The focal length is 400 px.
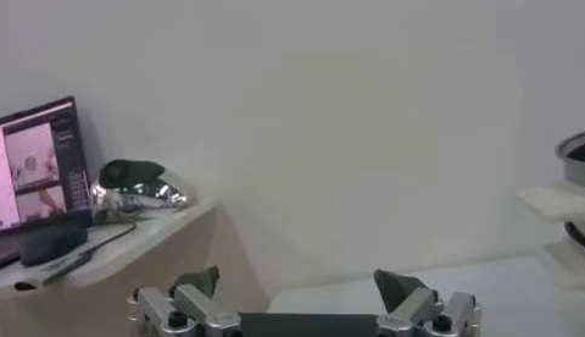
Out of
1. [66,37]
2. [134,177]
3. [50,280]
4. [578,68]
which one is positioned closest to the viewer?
[50,280]

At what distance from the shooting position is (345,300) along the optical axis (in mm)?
669

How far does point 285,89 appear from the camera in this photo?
72.7cm

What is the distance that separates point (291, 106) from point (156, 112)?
27.9 cm

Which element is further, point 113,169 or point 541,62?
point 113,169

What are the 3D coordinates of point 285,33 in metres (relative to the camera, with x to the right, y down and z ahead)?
(-0.012, -0.237, 0.713)

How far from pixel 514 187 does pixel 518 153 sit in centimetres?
5.6

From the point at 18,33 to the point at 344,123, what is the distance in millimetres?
725

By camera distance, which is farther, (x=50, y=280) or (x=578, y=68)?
(x=578, y=68)

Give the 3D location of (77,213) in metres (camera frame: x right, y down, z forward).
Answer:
(-0.445, 0.092, 0.813)

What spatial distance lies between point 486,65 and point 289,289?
52.4 cm

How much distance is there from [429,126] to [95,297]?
80.4 centimetres

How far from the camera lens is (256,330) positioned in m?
0.163

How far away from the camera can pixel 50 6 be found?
0.819m

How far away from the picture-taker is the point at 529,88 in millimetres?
634

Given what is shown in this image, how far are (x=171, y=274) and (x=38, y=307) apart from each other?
38.8 cm

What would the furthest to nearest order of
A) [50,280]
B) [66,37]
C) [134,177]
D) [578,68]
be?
[66,37] > [134,177] > [578,68] > [50,280]

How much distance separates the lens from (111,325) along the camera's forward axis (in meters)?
0.900

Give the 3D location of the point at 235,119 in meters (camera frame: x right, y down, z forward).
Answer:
(-0.108, -0.093, 0.758)

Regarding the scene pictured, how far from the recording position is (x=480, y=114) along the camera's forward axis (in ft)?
2.151

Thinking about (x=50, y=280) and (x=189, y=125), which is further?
(x=189, y=125)

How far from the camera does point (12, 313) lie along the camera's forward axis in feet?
3.171

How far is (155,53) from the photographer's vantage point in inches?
30.67
